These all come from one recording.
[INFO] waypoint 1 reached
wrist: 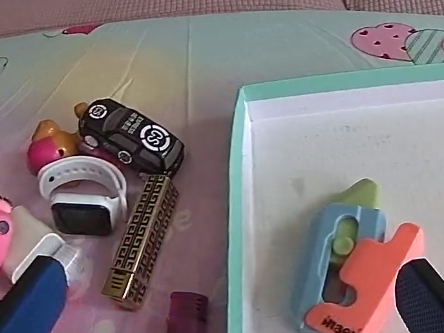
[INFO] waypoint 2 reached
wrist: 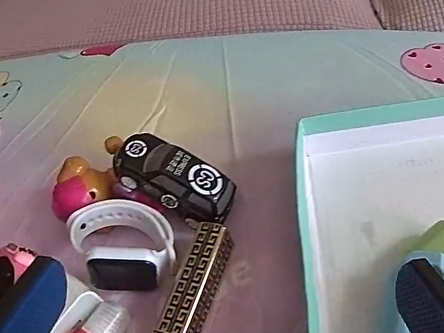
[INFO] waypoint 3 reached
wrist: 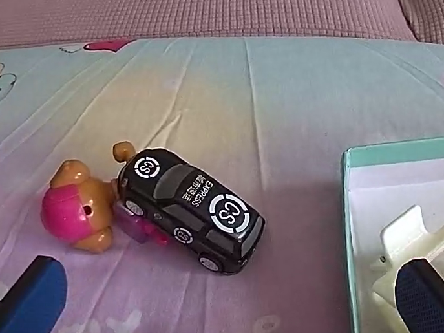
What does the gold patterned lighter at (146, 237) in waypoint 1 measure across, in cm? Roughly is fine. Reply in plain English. Somewhere near 2 cm.
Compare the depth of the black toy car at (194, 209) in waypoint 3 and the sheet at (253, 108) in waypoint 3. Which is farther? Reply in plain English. The sheet is the more distant one.
